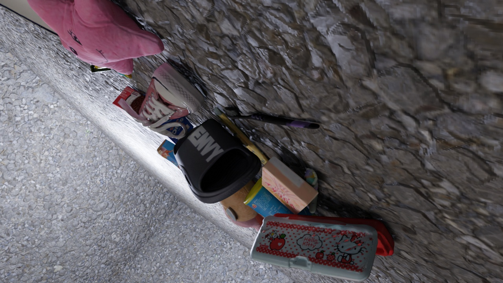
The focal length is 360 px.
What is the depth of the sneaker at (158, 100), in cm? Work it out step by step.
Edge pixels: (126, 86), (185, 135)
Actual span across the line of sight ≈ 12.7 cm
Span in the image = sqrt((185 - 126)^2 + (135 - 86)^2) = 77 px
Depth = focal length * actual span / span in the image = 360 * 12.7 / 77 = 59.4 cm
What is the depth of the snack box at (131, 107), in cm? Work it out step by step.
Edge pixels: (119, 94), (186, 133)
Actual span across the line of sight ≈ 16.9 cm
Span in the image = sqrt((186 - 119)^2 + (133 - 94)^2) = 78 px
Depth = focal length * actual span / span in the image = 360 * 16.9 / 78 = 78.0 cm
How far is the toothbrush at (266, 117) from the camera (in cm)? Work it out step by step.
Edge pixels: (226, 111), (318, 124)
Actual span across the line of sight ≈ 12.0 cm
Span in the image = sqrt((318 - 226)^2 + (124 - 111)^2) = 93 px
Depth = focal length * actual span / span in the image = 360 * 12.0 / 93 = 46.5 cm
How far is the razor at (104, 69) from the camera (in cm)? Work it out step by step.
Edge pixels: (90, 68), (132, 76)
Actual span across the line of sight ≈ 8.8 cm
Span in the image = sqrt((132 - 90)^2 + (76 - 68)^2) = 43 px
Depth = focal length * actual span / span in the image = 360 * 8.8 / 43 = 73.7 cm
